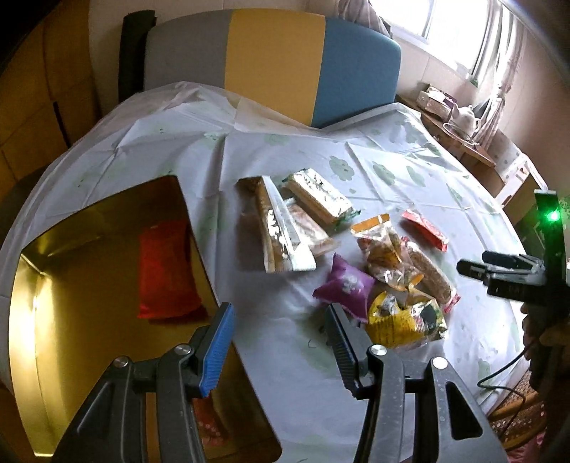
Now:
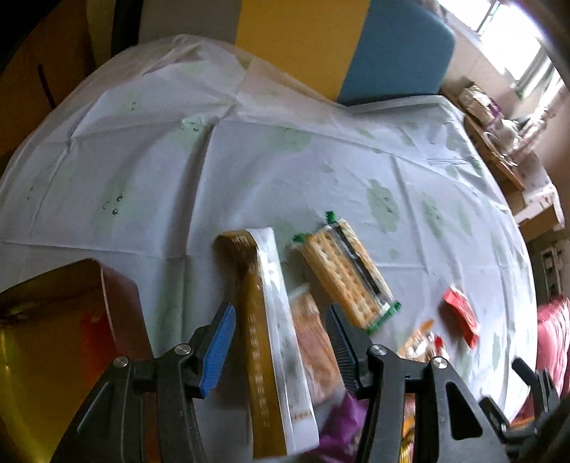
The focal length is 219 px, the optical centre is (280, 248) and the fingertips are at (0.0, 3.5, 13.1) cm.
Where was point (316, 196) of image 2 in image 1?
[295, 164]
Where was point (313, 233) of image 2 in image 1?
[295, 173]
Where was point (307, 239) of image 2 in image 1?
[291, 176]
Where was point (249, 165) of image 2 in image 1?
[252, 151]
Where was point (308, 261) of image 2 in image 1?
[293, 191]
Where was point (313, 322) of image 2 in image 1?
[299, 212]
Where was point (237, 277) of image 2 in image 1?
[251, 196]
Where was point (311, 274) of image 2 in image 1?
[296, 197]
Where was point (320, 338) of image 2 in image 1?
[305, 217]
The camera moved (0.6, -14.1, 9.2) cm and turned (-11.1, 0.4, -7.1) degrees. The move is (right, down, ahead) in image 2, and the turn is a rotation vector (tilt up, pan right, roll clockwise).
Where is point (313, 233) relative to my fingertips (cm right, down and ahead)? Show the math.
Match in image 1: (295, 173)
Lens distortion: small
With the camera's turn undone = (295, 173) rotated by (11.1, -0.4, 7.1) degrees = (308, 124)
Parallax in y = 124 - 233 = -109 px
Pixels from centre = 124 - 248 = -124 px
Depth = (focal length × move down - pixels from centre × move ahead) / parallax = (219 × (-14.1) - (-124) × 9.2) / (-109) = (-3087.9 - (-1140.8)) / (-109) = -1947.1 / (-109) = 17.9 cm
Right of the camera = (x - centre x) × depth / focal length = (313 - 280) × 17.9 / 219 = 2.7 cm
Down from the camera = (y - centre y) × depth / focal length = (233 - 248) × 17.9 / 219 = -1.2 cm
From the fingertips = (right, down, depth) - fingertips = (2.7, -1.2, 17.9) - (0.0, 3.5, 13.1) = (2.7, -4.7, 4.8) cm
Is that point where the fingertips would close? no
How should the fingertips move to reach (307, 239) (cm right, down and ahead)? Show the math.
Match in image 1: (291, 176)
Lens distortion: small
With the camera's turn undone = (291, 176) rotated by (11.1, -0.4, 7.1) degrees = (303, 127)
Parallax in y = 127 - 239 = -112 px
Pixels from centre = 127 - 248 = -121 px
Depth = (focal length × move down - pixels from centre × move ahead) / parallax = (219 × (-14.1) - (-121) × 9.2) / (-112) = (-3087.9 - (-1113.2)) / (-112) = -1974.7 / (-112) = 17.6 cm
Right of the camera = (x - centre x) × depth / focal length = (307 - 280) × 17.6 / 219 = 2.2 cm
Down from the camera = (y - centre y) × depth / focal length = (239 - 248) × 17.6 / 219 = -0.7 cm
From the fingertips = (right, down, depth) - fingertips = (2.2, -0.7, 17.6) - (0.0, 3.5, 13.1) = (2.2, -4.2, 4.5) cm
Is that point where the fingertips would close? no
